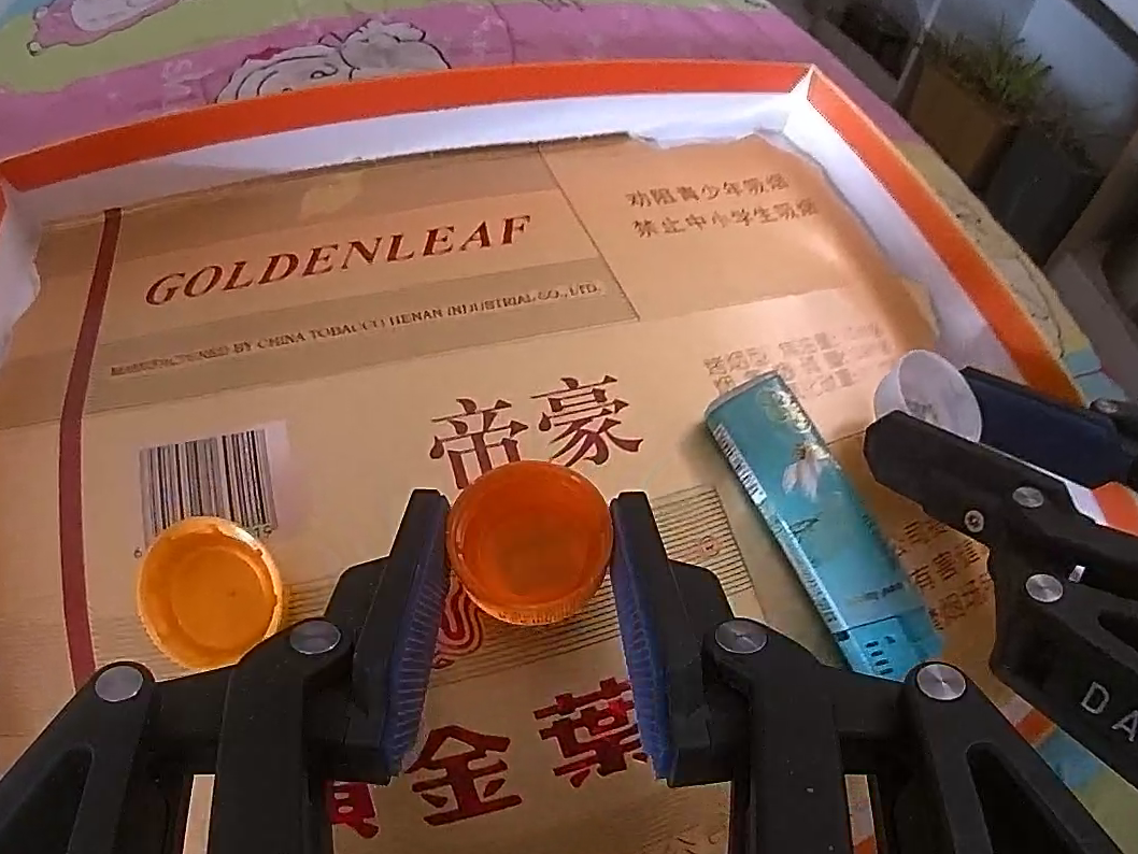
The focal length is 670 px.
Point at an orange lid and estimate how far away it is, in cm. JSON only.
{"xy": [531, 530], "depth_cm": 12.2}
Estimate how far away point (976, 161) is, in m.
1.069
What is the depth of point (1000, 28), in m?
1.082
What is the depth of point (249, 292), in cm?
17.1
